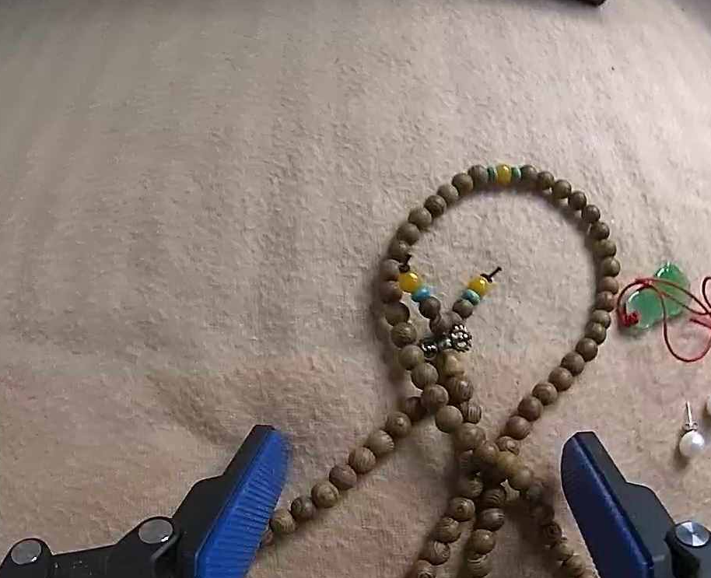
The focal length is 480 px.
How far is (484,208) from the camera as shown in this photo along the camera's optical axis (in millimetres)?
146

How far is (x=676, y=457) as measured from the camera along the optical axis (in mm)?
118

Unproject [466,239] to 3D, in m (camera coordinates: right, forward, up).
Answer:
(0.033, 0.142, 0.015)

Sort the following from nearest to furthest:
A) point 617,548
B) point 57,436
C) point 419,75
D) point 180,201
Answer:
point 617,548 → point 57,436 → point 180,201 → point 419,75

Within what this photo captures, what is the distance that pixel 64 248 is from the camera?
0.13 metres

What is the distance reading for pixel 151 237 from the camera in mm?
136

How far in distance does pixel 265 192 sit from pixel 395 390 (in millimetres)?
71

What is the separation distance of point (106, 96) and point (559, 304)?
179mm

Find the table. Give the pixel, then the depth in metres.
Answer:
(106, 210), 0.139 metres

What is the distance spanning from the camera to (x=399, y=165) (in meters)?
0.15

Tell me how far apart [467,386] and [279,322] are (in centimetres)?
5.3

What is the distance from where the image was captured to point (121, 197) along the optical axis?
0.463 ft

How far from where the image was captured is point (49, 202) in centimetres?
13.9

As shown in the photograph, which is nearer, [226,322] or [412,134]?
[226,322]

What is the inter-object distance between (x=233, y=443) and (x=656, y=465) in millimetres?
123

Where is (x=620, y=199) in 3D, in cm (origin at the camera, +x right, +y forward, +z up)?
(9.4, 15.2, 3.4)

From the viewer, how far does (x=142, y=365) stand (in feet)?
0.40

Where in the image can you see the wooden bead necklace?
(481,412)

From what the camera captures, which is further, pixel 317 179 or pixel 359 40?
pixel 359 40
